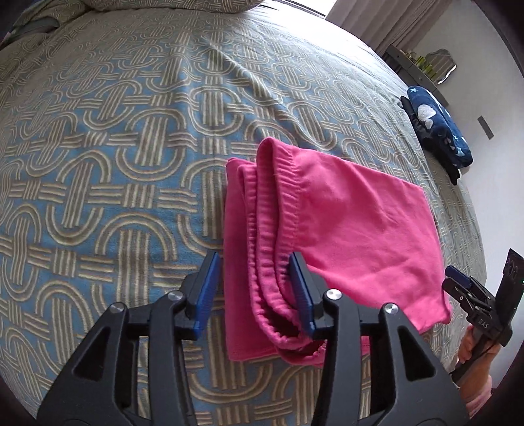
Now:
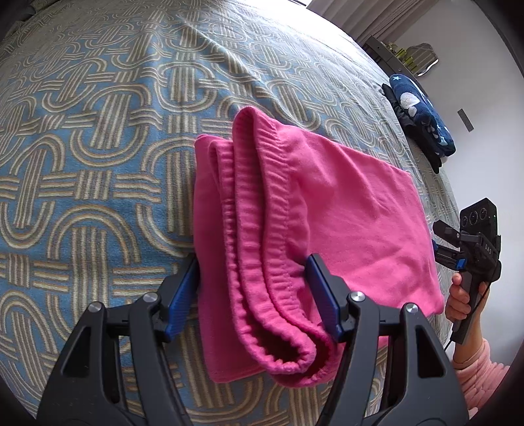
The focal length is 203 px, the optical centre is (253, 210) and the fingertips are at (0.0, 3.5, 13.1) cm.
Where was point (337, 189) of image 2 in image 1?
[349, 203]
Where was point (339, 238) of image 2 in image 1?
[349, 247]
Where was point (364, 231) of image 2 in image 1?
[372, 242]
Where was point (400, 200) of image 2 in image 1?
[410, 213]
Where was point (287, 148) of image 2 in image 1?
[300, 172]
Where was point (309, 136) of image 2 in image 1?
[324, 157]
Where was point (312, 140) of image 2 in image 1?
[327, 160]
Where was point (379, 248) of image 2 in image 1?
[386, 257]
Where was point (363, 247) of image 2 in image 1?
[371, 256]
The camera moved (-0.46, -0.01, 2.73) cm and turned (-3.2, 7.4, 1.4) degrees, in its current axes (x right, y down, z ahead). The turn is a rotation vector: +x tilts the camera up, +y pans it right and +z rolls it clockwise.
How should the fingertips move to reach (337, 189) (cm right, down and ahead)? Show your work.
Same point in image 1: (349, 203)
Lens distortion: too large to triangulate
Depth by eye ≈ 14.0 cm
Right of the camera ≈ 6.2 cm
Down from the camera ≈ -1.6 cm
From the fingertips = (right, down, depth) - fingertips = (6.2, -1.6, 14.0) - (0.0, 3.5, 13.1) = (6.2, -5.1, 0.9) cm
Between the fingers? no
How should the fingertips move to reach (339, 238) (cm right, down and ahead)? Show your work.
Same point in image 1: (349, 247)
Lens distortion: too large to triangulate
Depth by eye ≈ 13.1 cm
Right of the camera ≈ 6.0 cm
Down from the camera ≈ 2.0 cm
From the fingertips = (right, down, depth) - fingertips = (6.0, 2.0, 13.1) - (0.0, 3.5, 13.1) = (6.0, -1.5, 0.0) cm
Between the fingers? no
